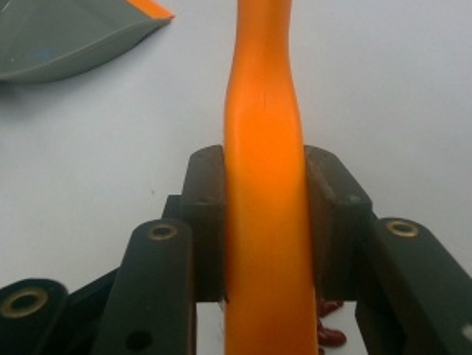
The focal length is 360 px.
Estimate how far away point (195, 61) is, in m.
0.258
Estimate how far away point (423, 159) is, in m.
0.196
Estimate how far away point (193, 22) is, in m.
0.277
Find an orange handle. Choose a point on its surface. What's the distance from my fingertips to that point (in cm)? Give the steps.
Where the fingertips would meet: at (261, 207), depth: about 11.2 cm
Orange handle: at (269, 312), depth: about 8.3 cm
Forward = object depth - fingertip depth = 8.3 - 11.2 = -2.9 cm
Right of the fingertips: about 0.0 cm
Down from the fingertips: about 2.2 cm
Distance = sqrt(forward^2 + right^2 + down^2) = sqrt((-2.9)^2 + 0.0^2 + 2.2^2) = 3.6 cm
